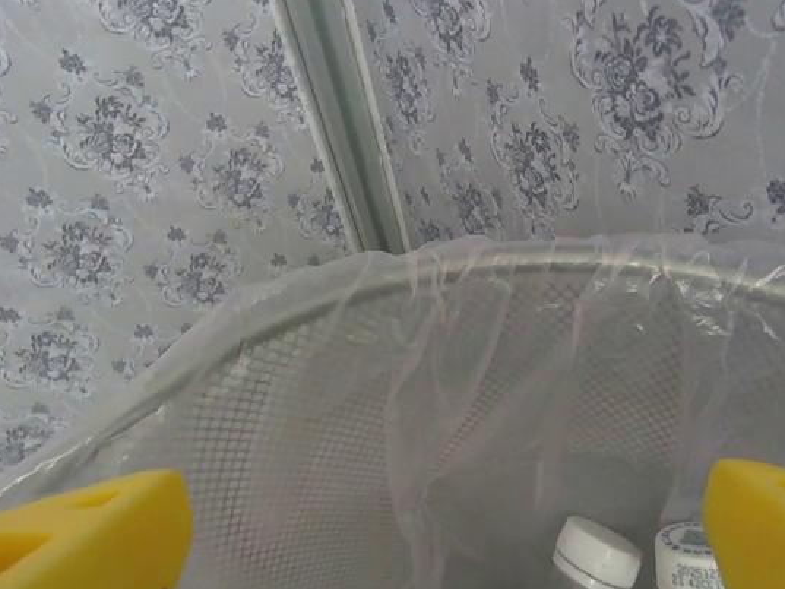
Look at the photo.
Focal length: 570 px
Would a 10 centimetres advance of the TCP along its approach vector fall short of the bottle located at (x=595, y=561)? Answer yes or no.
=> no
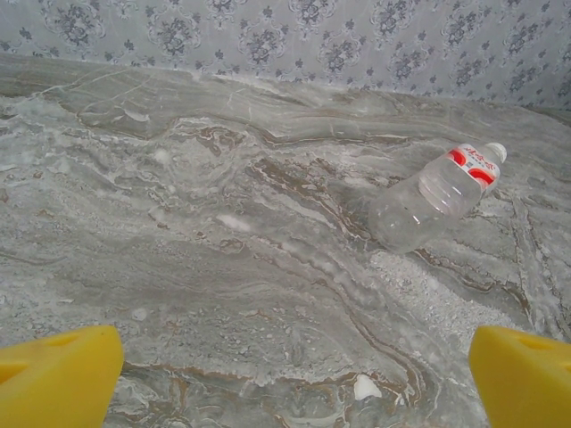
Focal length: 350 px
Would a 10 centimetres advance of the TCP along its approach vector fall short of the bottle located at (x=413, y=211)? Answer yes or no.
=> yes
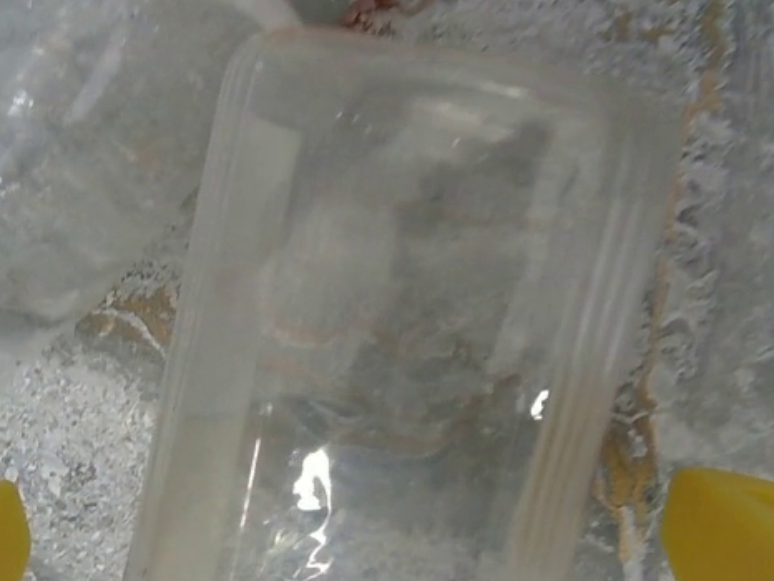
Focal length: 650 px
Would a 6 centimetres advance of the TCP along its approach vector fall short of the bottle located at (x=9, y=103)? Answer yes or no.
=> no
